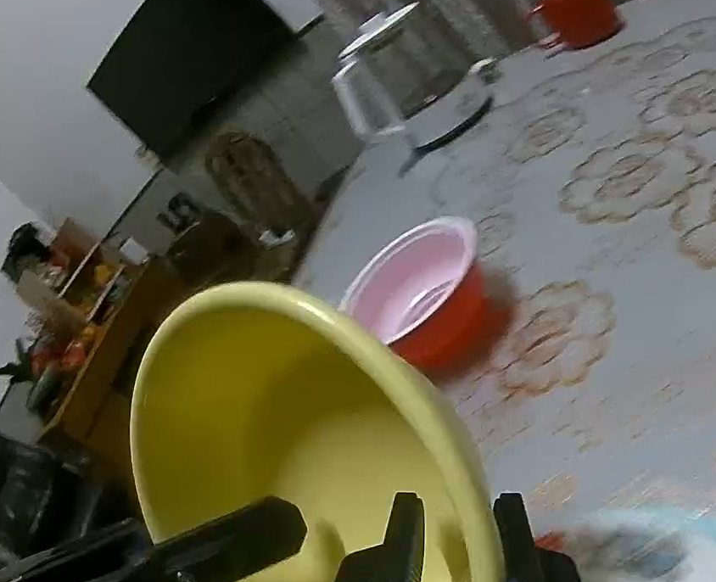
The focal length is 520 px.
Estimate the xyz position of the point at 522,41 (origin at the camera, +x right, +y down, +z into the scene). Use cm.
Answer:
(53.4, -90.7, 164.9)

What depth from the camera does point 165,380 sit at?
14.9 cm

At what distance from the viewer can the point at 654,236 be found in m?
0.291

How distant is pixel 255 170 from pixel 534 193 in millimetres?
2082

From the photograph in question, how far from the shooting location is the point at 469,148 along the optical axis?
579 millimetres

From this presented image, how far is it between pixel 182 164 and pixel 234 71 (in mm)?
611

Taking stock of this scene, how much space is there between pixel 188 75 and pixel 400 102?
1850 millimetres

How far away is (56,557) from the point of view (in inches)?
6.07

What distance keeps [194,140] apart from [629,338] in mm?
2451

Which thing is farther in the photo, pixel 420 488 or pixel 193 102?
pixel 193 102

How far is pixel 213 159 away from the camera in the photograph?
7.765 feet

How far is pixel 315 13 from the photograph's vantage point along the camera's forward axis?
1845mm

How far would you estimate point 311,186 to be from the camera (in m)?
2.436

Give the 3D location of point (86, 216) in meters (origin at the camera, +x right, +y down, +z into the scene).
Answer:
(-1.700, -0.508, 2.932)

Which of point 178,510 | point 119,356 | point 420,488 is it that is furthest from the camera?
point 119,356

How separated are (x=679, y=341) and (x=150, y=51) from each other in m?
2.413

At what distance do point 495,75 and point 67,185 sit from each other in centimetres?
289.0

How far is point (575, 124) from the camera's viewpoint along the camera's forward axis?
0.458 metres

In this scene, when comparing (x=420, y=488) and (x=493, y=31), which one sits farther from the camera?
(x=493, y=31)

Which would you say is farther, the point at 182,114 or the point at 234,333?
the point at 182,114

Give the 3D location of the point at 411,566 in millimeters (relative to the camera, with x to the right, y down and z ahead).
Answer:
(8, 50, 86)

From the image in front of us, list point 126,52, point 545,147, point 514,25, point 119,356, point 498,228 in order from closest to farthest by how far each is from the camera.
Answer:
point 498,228 → point 545,147 → point 514,25 → point 126,52 → point 119,356

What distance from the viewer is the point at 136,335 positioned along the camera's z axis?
9.002 feet
